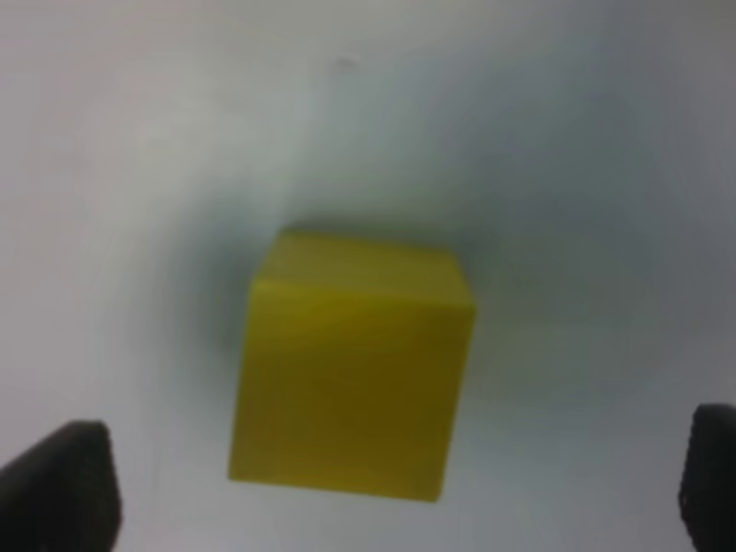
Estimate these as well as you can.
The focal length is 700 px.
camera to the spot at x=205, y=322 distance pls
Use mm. Close to 159 millimetres.
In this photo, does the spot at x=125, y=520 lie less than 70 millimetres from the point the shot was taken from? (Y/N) N
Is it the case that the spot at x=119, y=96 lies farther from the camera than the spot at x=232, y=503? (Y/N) N
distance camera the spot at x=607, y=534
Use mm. The camera is 175 millimetres from the spot at x=607, y=534.
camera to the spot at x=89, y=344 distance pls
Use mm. Somewhere near 159 millimetres.
